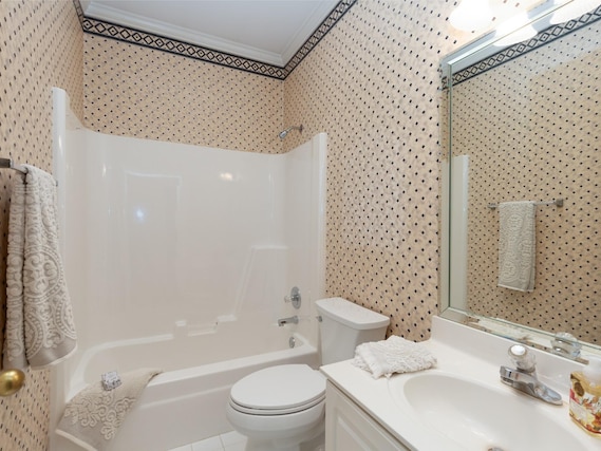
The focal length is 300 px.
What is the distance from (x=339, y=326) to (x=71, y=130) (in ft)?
5.79

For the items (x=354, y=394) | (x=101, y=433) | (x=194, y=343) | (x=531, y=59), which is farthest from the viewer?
(x=194, y=343)

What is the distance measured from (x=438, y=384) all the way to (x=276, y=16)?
228cm

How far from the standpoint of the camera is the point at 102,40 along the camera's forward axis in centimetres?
210

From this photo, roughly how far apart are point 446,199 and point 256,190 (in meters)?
1.71

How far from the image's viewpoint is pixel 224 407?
66.9 inches

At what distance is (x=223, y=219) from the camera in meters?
2.44

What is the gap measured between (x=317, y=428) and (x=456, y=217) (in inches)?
42.7

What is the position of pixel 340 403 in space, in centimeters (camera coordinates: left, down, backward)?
(-11, 50, -85)

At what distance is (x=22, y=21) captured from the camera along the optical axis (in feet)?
3.44

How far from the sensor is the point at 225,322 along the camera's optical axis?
237 cm

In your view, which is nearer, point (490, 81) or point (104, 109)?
point (490, 81)

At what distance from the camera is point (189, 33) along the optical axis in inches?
88.8

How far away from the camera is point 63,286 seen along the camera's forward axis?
969mm

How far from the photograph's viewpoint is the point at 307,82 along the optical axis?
224 cm

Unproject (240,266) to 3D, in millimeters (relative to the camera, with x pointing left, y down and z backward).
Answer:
(499, 341, -2483)

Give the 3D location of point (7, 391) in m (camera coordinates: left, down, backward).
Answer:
(0.50, 0.28, -0.52)

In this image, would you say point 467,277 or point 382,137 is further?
point 382,137

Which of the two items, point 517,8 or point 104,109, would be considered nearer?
point 517,8

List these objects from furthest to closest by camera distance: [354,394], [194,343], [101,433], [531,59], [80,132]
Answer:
[194,343]
[80,132]
[101,433]
[531,59]
[354,394]

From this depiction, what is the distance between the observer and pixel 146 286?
2193 mm

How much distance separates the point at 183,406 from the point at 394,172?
63.7 inches

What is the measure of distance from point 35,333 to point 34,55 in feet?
3.44
